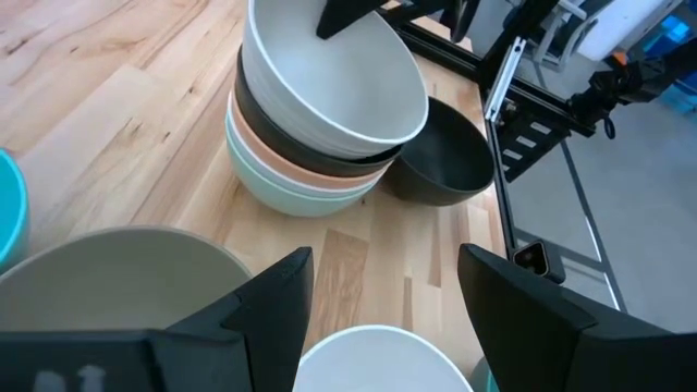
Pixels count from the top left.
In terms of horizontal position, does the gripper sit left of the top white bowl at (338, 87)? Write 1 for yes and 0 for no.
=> 0
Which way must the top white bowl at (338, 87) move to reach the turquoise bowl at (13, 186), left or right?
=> left
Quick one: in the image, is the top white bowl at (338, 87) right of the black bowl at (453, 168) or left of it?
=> left
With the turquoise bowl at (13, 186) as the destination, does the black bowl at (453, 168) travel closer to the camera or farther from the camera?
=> closer
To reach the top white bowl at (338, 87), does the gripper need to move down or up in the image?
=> up
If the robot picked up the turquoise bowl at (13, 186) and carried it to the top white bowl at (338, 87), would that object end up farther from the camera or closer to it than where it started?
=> farther
